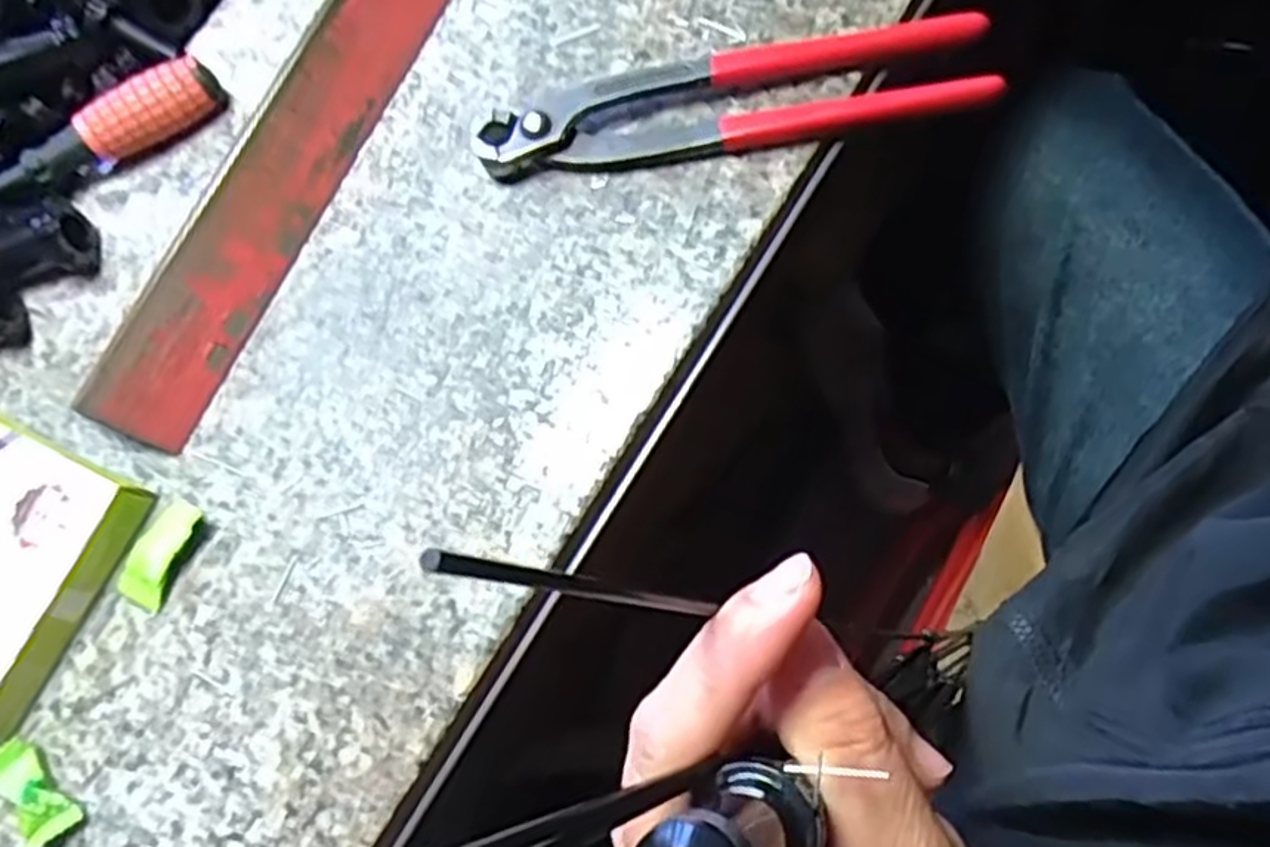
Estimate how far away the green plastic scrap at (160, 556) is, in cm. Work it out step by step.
Opposite edges: (187, 502), (132, 603)
True size ≈ 4.2 cm
Size in the image = √((187 - 132)² + (603 - 502)²) = 115 px
Focal length ≈ 940 px
Depth = focal length × true size / size in the image = 940 × 4.2 / 115 = 34.3 cm
